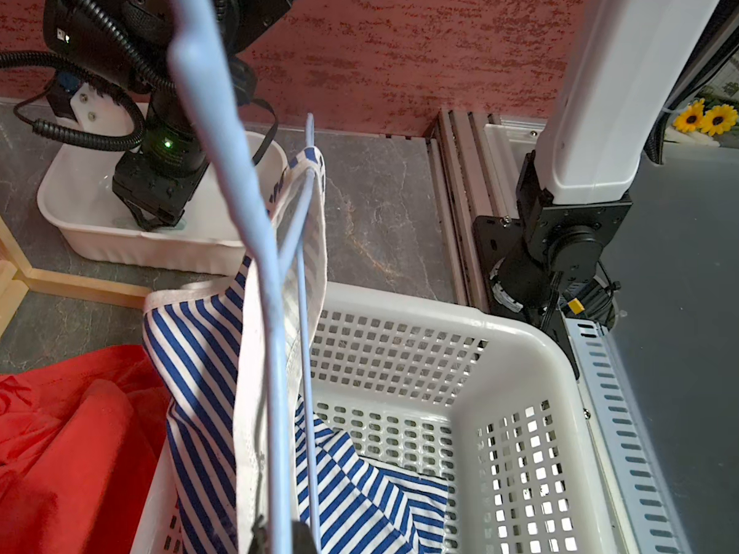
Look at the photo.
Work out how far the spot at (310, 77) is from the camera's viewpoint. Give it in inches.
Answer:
24.6in
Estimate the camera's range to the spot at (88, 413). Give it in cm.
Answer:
26.4cm
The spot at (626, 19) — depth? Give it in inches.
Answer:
11.0in
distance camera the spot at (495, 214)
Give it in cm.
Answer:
57.8cm
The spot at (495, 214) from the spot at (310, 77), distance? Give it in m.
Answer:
0.318m
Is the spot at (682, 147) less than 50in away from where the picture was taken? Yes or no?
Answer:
Yes
